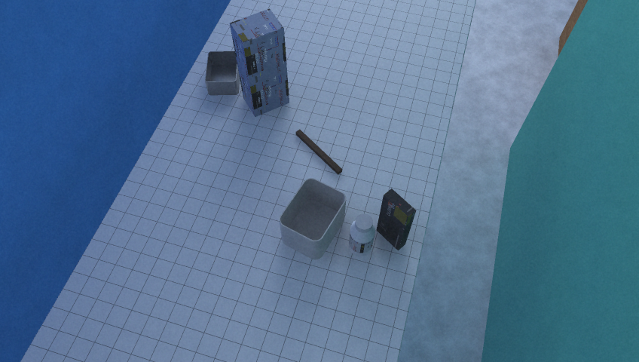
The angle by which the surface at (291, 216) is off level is 89°.
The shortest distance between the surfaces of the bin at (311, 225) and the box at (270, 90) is 23.3cm.
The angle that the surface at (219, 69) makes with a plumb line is 90°.
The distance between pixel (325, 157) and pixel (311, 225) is 15.1cm.
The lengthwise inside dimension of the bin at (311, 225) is 10.6cm.
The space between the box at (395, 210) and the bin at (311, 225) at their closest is 6.3cm.
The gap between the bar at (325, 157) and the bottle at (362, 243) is 13.7cm.
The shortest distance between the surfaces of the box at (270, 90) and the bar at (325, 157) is 8.0cm.
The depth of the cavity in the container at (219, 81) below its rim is 4.1cm.
